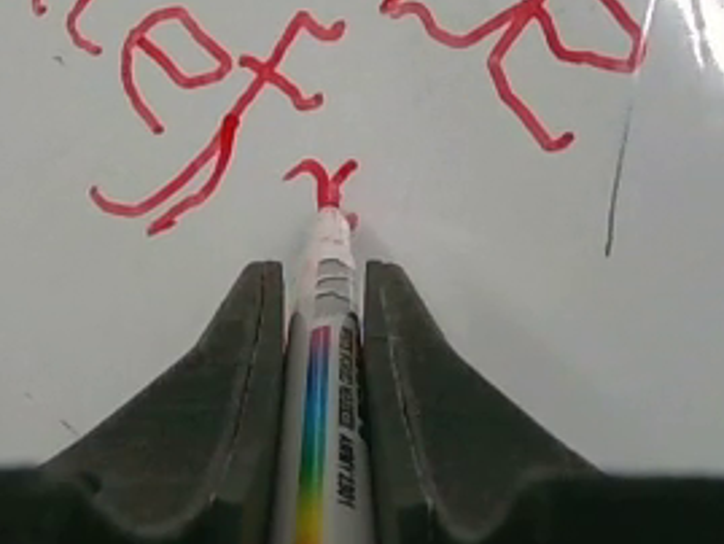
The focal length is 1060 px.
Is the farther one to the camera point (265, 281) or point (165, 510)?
point (265, 281)

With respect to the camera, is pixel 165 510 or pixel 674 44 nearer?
pixel 165 510

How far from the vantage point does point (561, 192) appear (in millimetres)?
190

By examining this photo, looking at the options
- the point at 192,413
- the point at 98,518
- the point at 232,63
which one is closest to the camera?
the point at 98,518

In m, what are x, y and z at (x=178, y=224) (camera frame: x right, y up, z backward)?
(-0.037, 0.010, -0.214)

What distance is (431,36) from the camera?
19.6 centimetres

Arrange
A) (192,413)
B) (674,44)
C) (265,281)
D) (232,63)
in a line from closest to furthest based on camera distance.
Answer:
(192,413) → (265,281) → (674,44) → (232,63)

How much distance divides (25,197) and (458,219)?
95mm

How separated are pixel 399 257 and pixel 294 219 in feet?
0.073

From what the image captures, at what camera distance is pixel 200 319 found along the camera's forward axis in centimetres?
21.4

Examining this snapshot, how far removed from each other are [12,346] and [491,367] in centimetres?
10.3

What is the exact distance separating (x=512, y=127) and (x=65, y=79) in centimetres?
9.6

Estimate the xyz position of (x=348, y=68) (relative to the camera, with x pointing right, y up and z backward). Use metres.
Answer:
(-0.003, 0.039, -0.201)

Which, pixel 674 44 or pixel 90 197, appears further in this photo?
pixel 90 197

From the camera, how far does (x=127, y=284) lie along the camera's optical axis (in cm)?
21.9

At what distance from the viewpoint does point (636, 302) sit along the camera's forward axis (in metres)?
0.187

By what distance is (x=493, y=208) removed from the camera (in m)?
0.194

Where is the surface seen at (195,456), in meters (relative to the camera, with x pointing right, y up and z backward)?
(-0.013, -0.014, -0.083)

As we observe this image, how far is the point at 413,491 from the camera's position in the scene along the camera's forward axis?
74 mm

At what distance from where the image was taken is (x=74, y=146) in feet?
0.724

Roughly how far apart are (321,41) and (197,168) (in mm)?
36

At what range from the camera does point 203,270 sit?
21.3 cm
